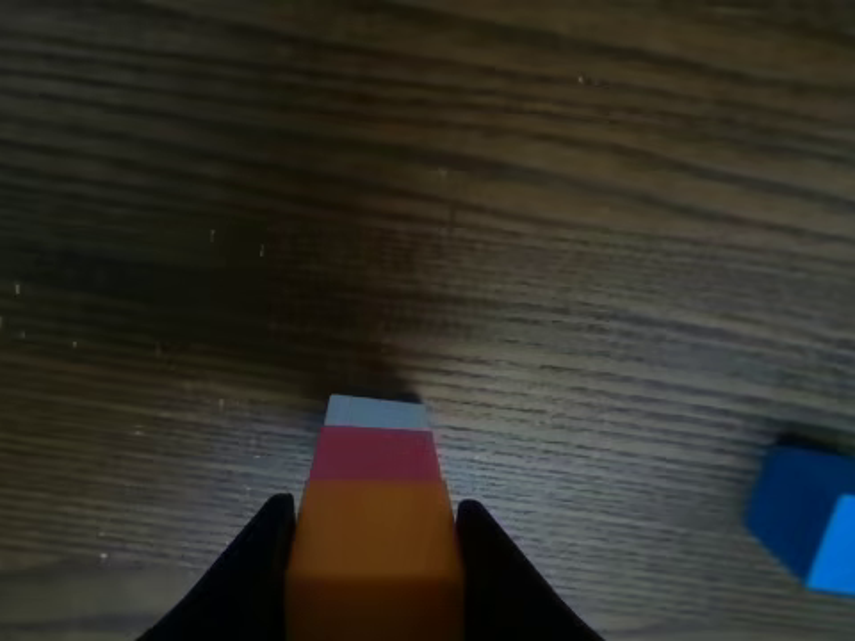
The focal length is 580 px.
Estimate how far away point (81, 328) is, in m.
0.154
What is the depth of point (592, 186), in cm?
14.3
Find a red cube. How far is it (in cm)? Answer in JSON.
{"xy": [378, 456], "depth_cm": 12.2}
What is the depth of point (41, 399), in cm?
15.9
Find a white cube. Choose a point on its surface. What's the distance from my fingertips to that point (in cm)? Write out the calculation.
Where the fingertips would meet: pixel (370, 535), depth ≈ 9.6 cm
White cube: pixel (378, 413), depth ≈ 14.8 cm
Forward = object depth − fingertip depth = 14.8 − 9.6 = 5.2 cm
Right of the fingertips ≈ 0.2 cm
Down from the fingertips ≈ -1.2 cm
Distance = √(forward² + right² + down²) = √(5.2² + 0.2² + (-1.2)²) = 5.3 cm
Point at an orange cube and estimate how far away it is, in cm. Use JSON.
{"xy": [367, 568], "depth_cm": 8.2}
